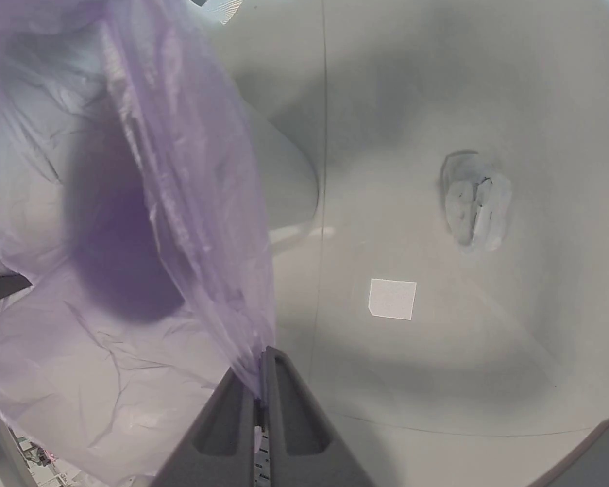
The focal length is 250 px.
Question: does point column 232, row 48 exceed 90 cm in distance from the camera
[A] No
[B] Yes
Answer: A

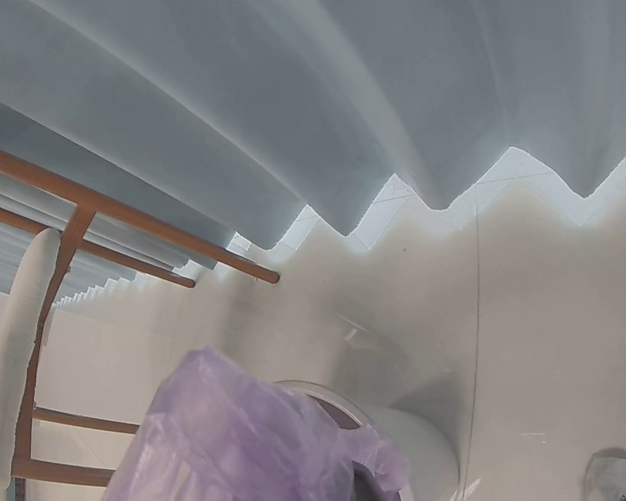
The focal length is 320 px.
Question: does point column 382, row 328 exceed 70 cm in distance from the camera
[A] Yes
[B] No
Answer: B

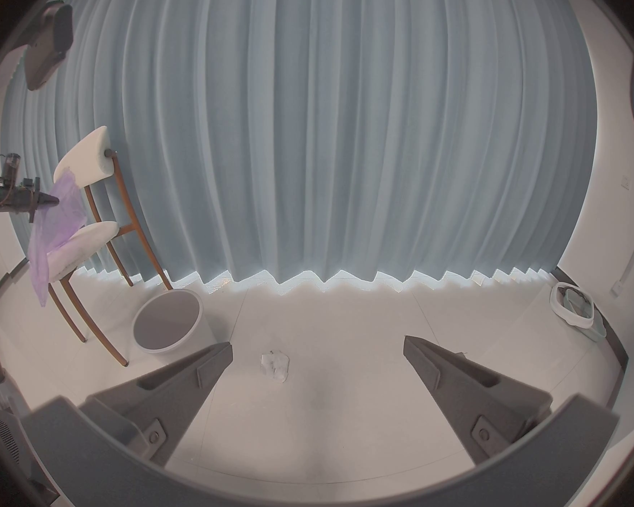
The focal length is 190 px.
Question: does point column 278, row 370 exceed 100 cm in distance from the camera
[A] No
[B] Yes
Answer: A

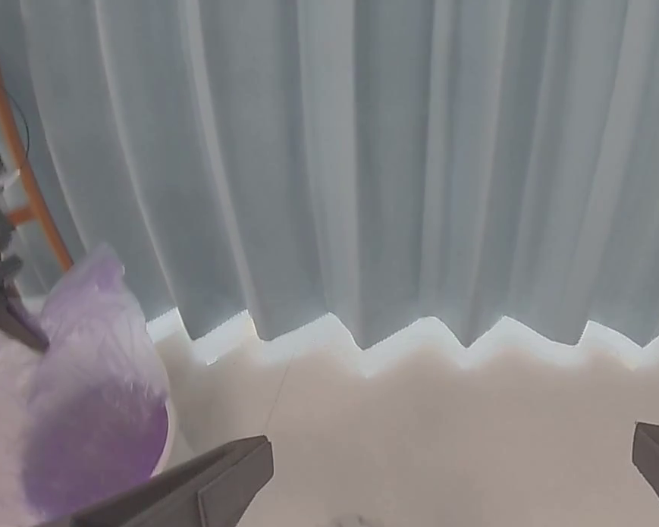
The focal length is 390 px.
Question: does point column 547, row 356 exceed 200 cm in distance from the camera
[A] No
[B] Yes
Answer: A

